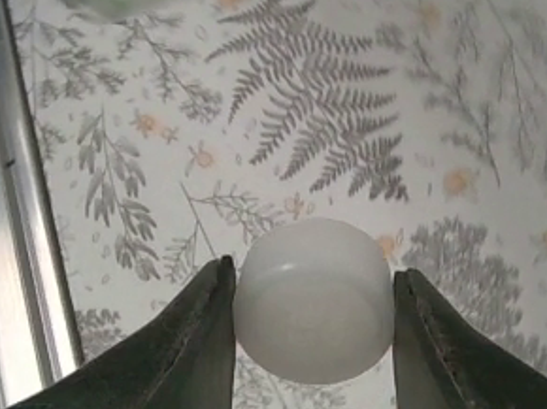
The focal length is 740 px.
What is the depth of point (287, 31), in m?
0.450
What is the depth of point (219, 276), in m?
0.137
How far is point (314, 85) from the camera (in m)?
0.437
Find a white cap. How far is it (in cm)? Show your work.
Pixel: (314, 296)
Endpoints: (314, 219), (314, 383)
Size in pixels = 383 − 219 = 164 px
Physical size ≈ 3.1 cm
Distance from the camera = focal length × physical size / size in pixels = 740 × 3.1 / 164 = 14.0 cm
